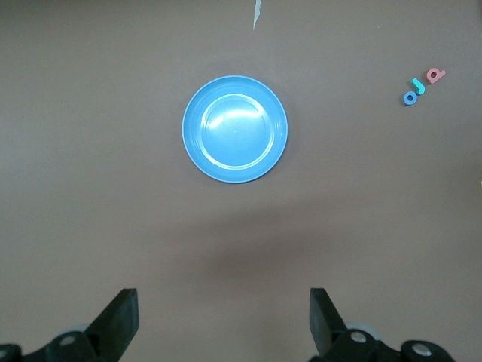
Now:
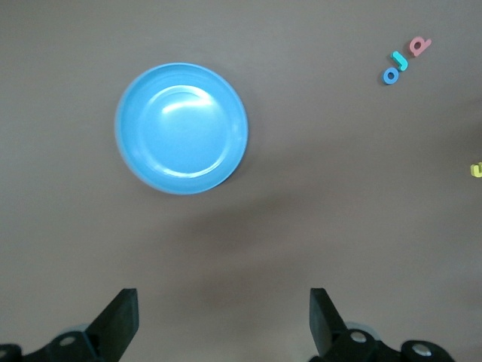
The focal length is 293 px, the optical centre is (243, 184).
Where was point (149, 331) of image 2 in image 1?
[184, 304]
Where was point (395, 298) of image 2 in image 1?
[409, 298]
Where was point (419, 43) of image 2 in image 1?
[434, 73]
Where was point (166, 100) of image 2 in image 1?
[223, 105]
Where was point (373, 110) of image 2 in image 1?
[394, 126]
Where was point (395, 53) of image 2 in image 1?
[414, 79]
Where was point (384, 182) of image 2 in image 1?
[401, 189]
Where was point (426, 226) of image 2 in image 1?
[439, 232]
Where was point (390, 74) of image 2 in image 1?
[409, 96]
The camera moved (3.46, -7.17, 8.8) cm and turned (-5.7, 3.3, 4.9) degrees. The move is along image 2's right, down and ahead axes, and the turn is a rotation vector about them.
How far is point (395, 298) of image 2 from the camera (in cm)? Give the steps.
Match in image 1: (409, 298)
Lens distortion: small
With the camera's turn undone = (409, 298) rotated by (5.7, -3.3, -4.9) degrees = (390, 250)
Parallax in y = 250 - 298 = -48 px
Pixels from centre = 250 - 184 = 66 px
Depth = (focal length × move down - pixels from centre × move ahead) / parallax = (293 × (-7.17) - 66 × 8.8) / (-48) = (-2100.81 - 580.8) / (-48) = -2681.61 / (-48) = 55.9 cm
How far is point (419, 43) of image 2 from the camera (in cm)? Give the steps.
Match in image 1: (434, 73)
Lens distortion: small
With the camera's turn undone = (434, 73) rotated by (5.7, -3.3, -4.9) degrees = (407, 27)
Parallax in y = 27 - 43 = -16 px
Pixels from centre = 27 - 184 = -157 px
Depth = (focal length × move down - pixels from centre × move ahead) / parallax = (293 × (-7.17) - (-157) × 8.8) / (-16) = (-2100.81 - (-1381.6)) / (-16) = -719.21 / (-16) = 45.0 cm
